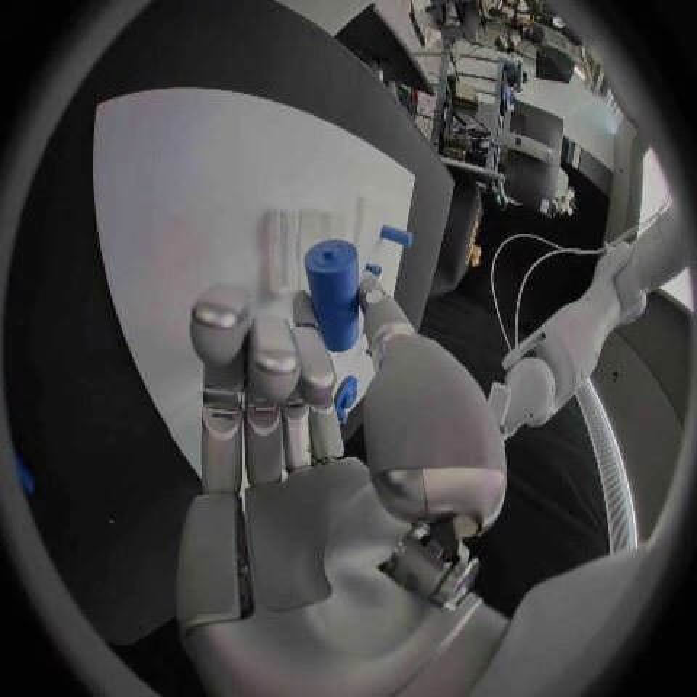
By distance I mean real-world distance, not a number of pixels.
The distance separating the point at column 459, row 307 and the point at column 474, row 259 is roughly 71 centimeters.
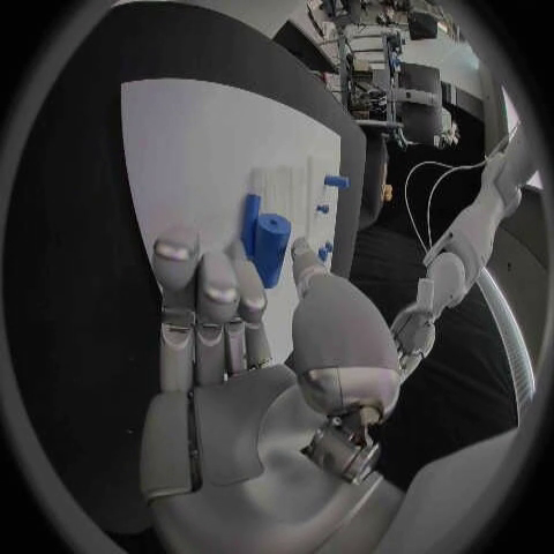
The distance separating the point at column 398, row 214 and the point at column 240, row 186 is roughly 335 centimeters.
